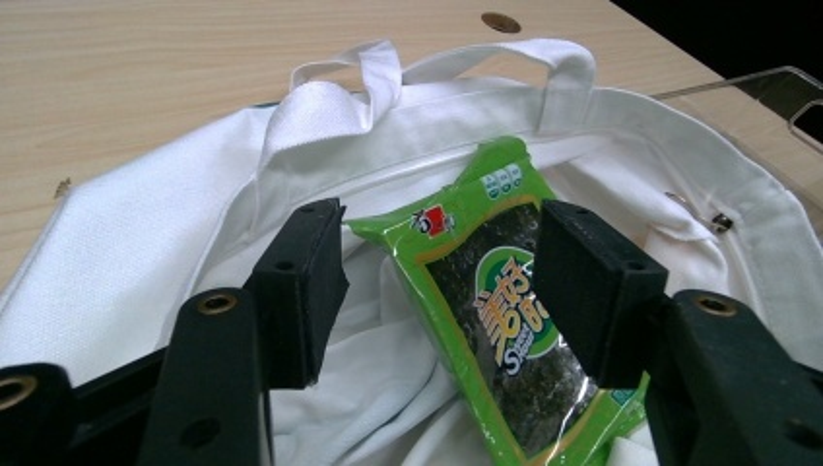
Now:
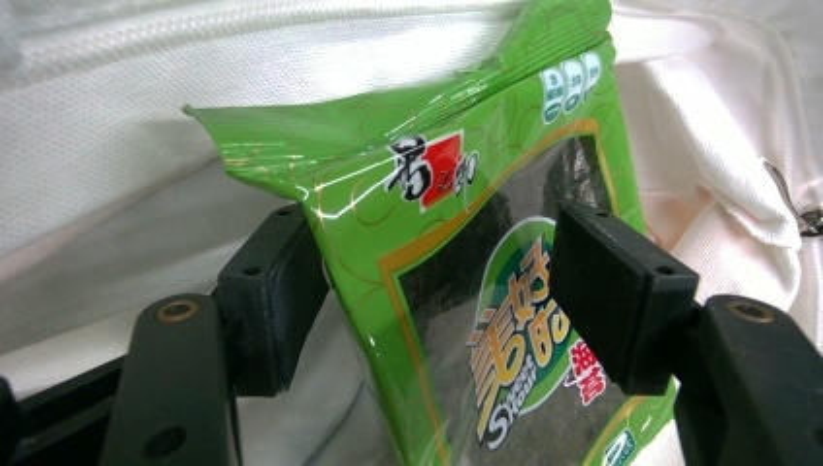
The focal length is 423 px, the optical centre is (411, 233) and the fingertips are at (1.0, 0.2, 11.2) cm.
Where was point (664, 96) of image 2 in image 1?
[590, 175]
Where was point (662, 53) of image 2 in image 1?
[578, 154]
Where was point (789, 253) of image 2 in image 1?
[706, 243]
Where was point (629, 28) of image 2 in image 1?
[546, 147]
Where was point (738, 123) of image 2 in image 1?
[644, 177]
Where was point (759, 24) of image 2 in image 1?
[623, 125]
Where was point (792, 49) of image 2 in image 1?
[648, 132]
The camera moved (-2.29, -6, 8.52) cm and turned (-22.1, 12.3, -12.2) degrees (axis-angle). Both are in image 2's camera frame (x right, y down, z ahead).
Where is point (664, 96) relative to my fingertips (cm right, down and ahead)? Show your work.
Match in image 1: (590, 175)
Lens distortion: small
With the camera's turn undone = (590, 175) rotated by (22.1, -12.3, 12.2) degrees = (531, 36)
Shift in x = 531 - 664 = -133 px
Pixels from centre = 531 - 411 = 120 px
Depth = (focal length * move right - pixels from centre * move ahead) / shift = (423 * (-2.29) - 120 * 8.52) / (-133) = (-968.67 - 1022.4) / (-133) = -1991.07 / (-133) = 15.0 cm
Right of the camera = (x - centre x) * depth / focal length = (664 - 411) * 15.0 / 423 = 9.0 cm
Down from the camera = (y - centre y) * depth / focal length = (96 - 233) * 15.0 / 423 = -4.9 cm
Offset = (right, down, depth) - fingertips = (9.0, -4.9, 15.0) - (1.0, 0.2, 11.2) = (8.0, -5.1, 3.8) cm
Between the fingers? no
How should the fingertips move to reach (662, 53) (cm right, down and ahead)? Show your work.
Match in image 1: (578, 154)
Lens distortion: small
With the camera's turn undone = (578, 154) rotated by (22.1, -12.3, 12.2) degrees = (527, 9)
Shift in x = 527 - 662 = -135 px
Pixels from centre = 527 - 411 = 116 px
Depth = (focal length * move right - pixels from centre * move ahead) / shift = (423 * (-2.29) - 116 * 8.52) / (-135) = (-968.67 - 988.32) / (-135) = -1956.99 / (-135) = 14.5 cm
Right of the camera = (x - centre x) * depth / focal length = (662 - 411) * 14.5 / 423 = 8.6 cm
Down from the camera = (y - centre y) * depth / focal length = (53 - 233) * 14.5 / 423 = -6.2 cm
Offset = (right, down, depth) - fingertips = (8.6, -6.2, 14.5) - (1.0, 0.2, 11.2) = (7.6, -6.4, 3.3) cm
Between the fingers? no
